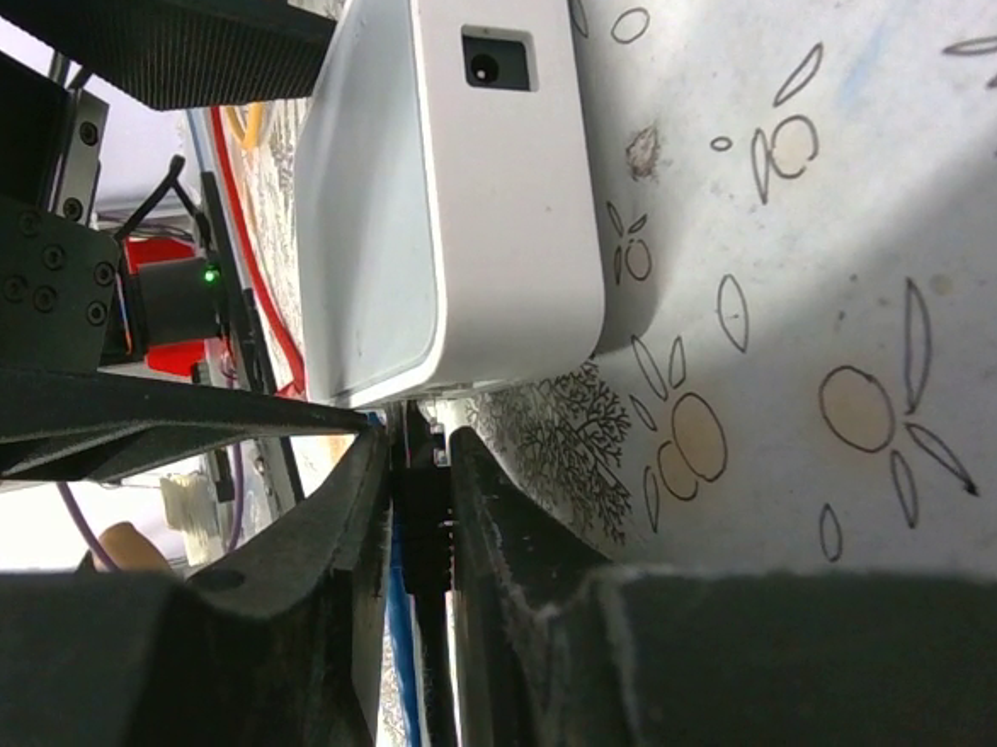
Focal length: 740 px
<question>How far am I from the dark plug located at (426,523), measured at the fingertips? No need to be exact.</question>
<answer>2 centimeters</answer>
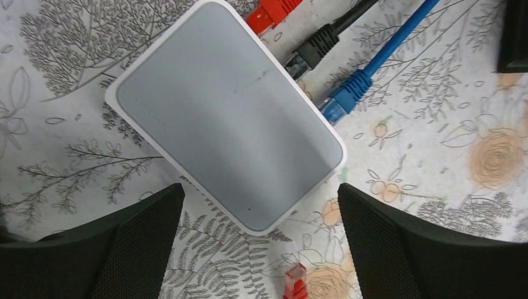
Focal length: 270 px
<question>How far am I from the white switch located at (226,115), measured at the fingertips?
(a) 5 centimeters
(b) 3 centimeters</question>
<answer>(a) 5 centimeters</answer>
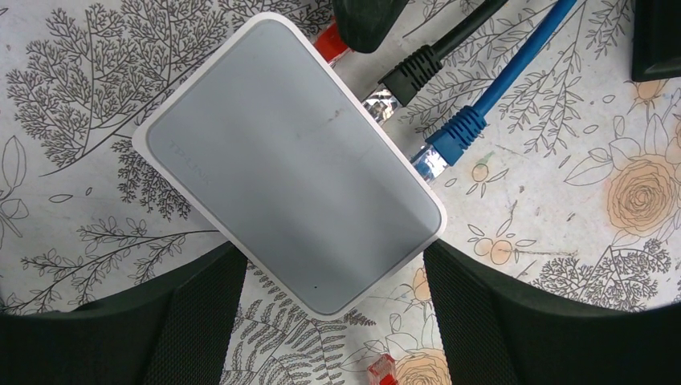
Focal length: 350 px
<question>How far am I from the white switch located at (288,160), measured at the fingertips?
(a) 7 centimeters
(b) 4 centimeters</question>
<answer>(b) 4 centimeters</answer>
